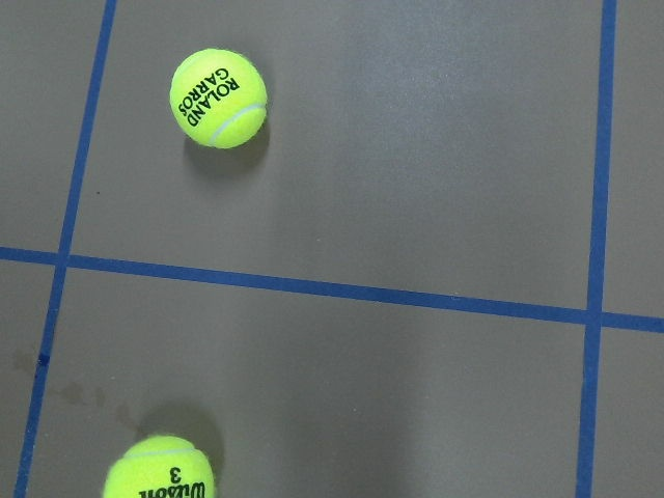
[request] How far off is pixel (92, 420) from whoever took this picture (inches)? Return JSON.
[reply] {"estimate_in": 14.4}
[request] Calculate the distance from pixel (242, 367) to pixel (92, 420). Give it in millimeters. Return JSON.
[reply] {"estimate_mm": 124}
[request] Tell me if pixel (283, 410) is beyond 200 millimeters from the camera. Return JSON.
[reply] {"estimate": true}
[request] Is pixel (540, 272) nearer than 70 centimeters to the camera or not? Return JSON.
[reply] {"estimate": true}
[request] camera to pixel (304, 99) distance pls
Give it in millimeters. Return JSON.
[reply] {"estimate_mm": 377}
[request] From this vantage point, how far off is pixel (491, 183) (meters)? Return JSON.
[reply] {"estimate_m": 0.352}
